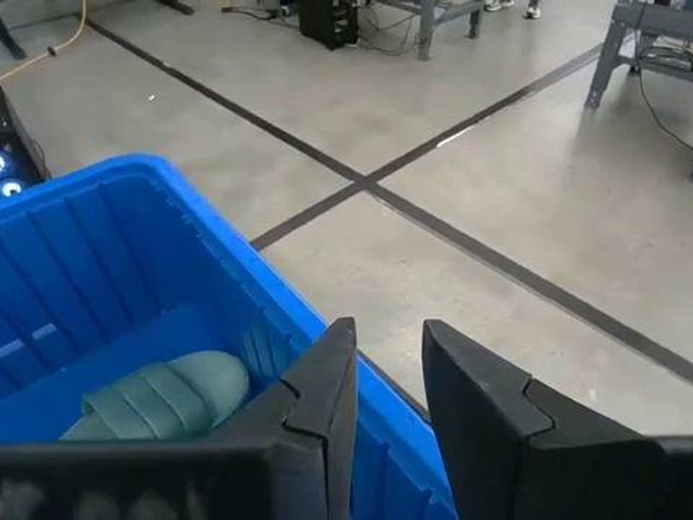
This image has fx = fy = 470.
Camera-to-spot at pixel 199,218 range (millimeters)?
393
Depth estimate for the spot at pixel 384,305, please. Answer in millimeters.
1715
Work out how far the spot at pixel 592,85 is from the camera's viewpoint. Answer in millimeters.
2635
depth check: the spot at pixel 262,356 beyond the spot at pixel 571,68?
no
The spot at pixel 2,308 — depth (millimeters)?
444
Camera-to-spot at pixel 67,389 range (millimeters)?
500
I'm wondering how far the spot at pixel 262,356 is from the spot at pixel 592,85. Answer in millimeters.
2882
